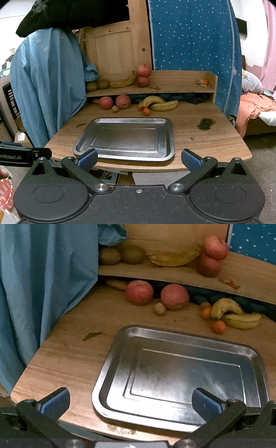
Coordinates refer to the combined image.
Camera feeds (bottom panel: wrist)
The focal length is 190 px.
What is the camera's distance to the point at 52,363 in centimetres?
33.1

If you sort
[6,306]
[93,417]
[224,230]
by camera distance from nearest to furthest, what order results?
1. [93,417]
2. [6,306]
3. [224,230]

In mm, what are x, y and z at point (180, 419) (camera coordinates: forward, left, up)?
(265, -65, -125)

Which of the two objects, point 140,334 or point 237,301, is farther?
point 237,301

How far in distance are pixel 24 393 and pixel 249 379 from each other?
0.415 m

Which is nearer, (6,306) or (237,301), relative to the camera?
(6,306)

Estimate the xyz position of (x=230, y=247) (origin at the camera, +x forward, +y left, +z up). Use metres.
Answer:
(0.478, -0.277, 0.265)

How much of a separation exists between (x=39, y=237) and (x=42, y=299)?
0.423 feet

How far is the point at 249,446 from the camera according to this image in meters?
0.051

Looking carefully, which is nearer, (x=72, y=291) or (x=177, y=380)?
(x=177, y=380)

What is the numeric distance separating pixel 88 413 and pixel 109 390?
0.052m

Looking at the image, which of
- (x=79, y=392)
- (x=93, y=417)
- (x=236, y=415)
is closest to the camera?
(x=236, y=415)

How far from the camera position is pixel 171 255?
1.631ft

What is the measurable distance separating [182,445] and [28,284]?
0.359 meters

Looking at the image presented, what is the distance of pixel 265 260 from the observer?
46.8cm

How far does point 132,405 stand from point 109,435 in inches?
2.37

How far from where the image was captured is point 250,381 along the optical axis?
0.317m

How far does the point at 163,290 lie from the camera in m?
0.447

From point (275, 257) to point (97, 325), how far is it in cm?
57.0

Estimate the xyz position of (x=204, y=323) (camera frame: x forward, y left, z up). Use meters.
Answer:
(0.442, -0.159, 0.031)

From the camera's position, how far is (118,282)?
0.519m

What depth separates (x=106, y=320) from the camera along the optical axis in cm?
43.3

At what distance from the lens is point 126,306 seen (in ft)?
1.560
